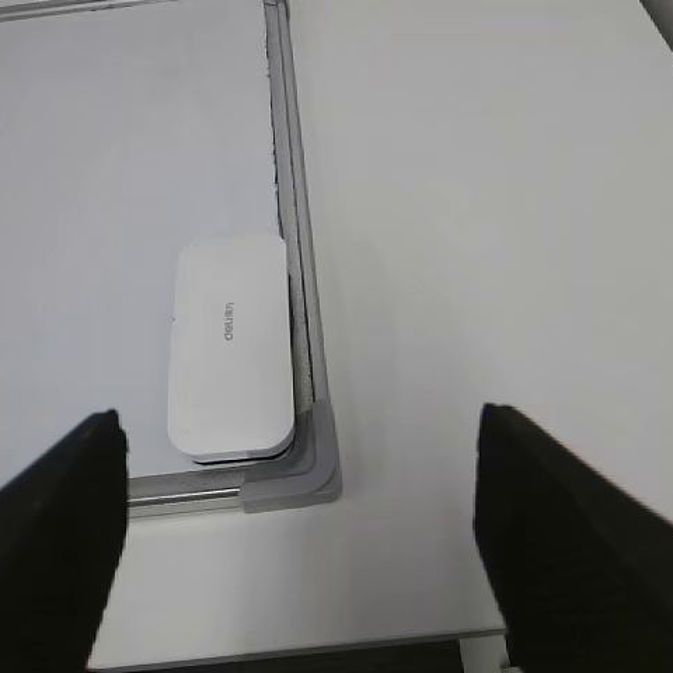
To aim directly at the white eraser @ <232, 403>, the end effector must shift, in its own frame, down.
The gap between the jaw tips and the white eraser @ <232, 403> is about 204 millimetres.
